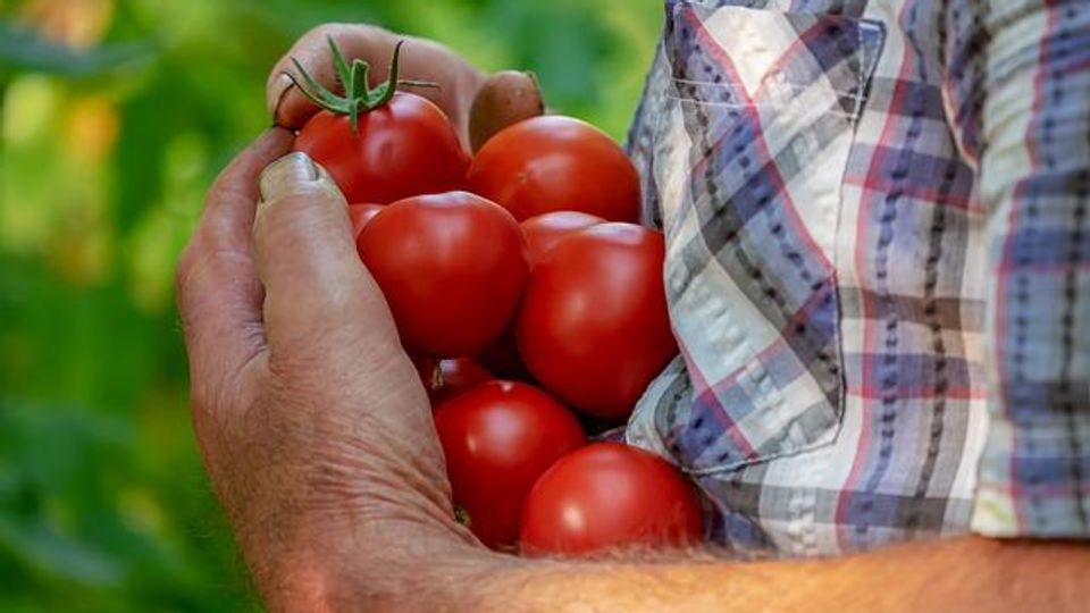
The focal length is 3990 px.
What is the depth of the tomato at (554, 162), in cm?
116.0
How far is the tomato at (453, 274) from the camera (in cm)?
109.3
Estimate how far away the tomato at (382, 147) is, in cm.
114.5
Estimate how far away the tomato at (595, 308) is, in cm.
109.3
